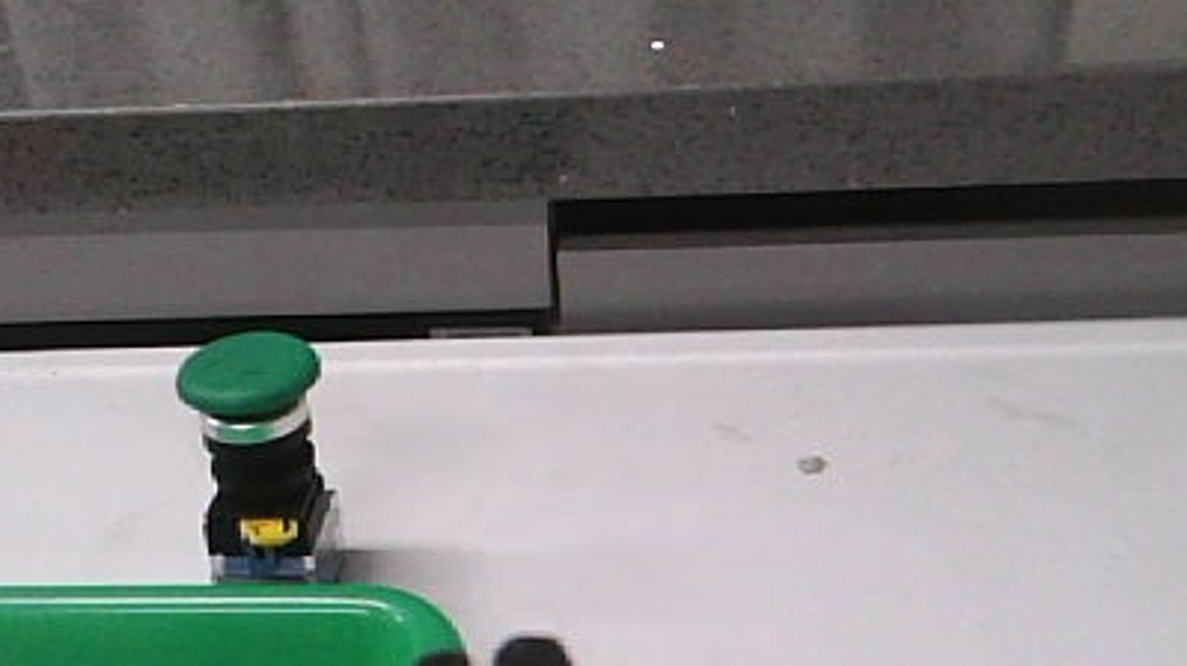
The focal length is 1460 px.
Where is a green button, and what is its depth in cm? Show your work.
Location: (251, 376)
Edges: (177, 388), (317, 365)
Span in pixels = sqrt((317 - 177)**2 + (388 - 365)**2) = 142 px
Actual span ~ 3.7 cm
Depth = focal length * actual span / span in pixels = 1460 * 3.7 / 142 = 38.0 cm
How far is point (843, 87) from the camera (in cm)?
49.0
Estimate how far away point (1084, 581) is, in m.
0.405
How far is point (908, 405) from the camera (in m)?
0.494
